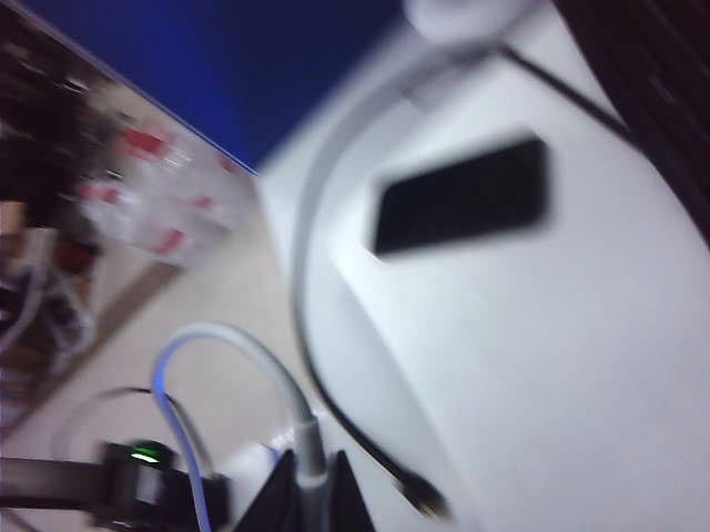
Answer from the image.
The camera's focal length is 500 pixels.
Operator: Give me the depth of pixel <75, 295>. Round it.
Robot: approx. 2.7 m
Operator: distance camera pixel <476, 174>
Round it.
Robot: approx. 0.4 m
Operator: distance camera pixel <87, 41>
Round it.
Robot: approx. 0.5 m
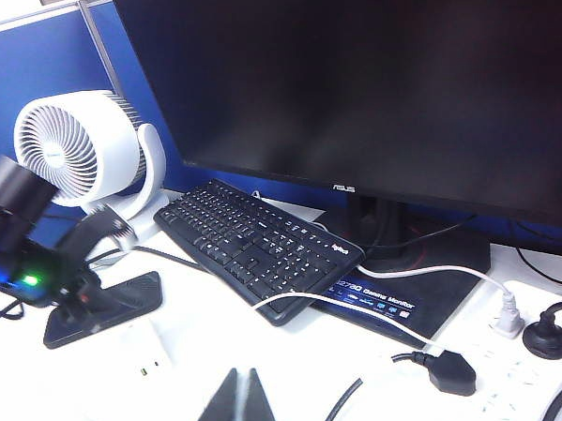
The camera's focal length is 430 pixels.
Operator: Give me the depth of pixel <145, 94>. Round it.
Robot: approx. 0.9 m
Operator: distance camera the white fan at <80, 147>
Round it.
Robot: approx. 0.8 m
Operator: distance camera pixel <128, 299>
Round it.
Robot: approx. 0.6 m
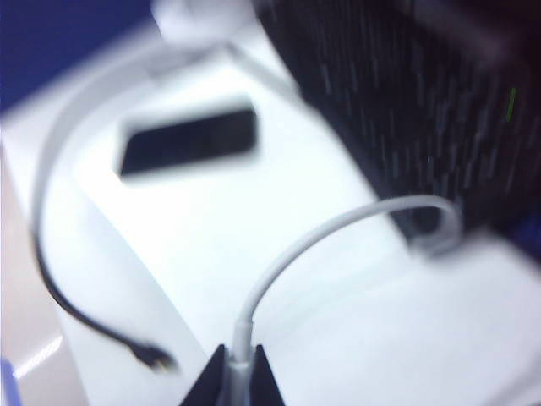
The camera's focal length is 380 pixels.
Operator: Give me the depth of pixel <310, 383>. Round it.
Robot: approx. 0.3 m
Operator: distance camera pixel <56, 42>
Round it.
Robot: approx. 0.6 m
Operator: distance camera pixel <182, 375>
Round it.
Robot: approx. 0.4 m
